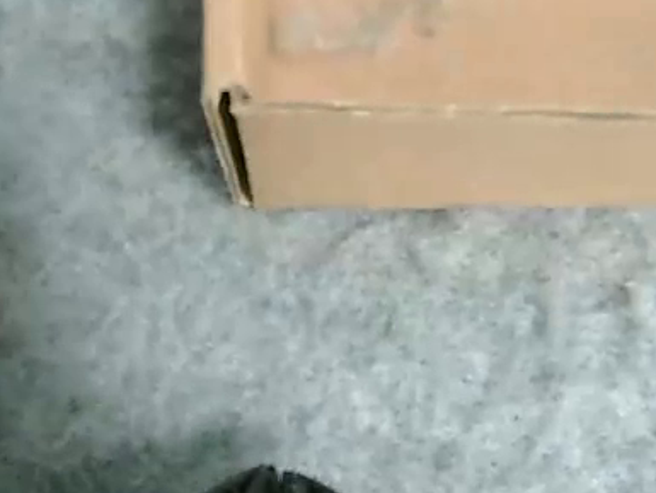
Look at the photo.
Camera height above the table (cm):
14.4
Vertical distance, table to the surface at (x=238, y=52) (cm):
4.2
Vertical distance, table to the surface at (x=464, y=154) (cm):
2.4
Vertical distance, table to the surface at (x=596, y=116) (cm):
3.4
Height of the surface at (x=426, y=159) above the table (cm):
2.3
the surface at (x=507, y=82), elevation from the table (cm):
0.0
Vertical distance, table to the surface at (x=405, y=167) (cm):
2.0
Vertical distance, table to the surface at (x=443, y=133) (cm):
3.2
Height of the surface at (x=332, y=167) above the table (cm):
2.0
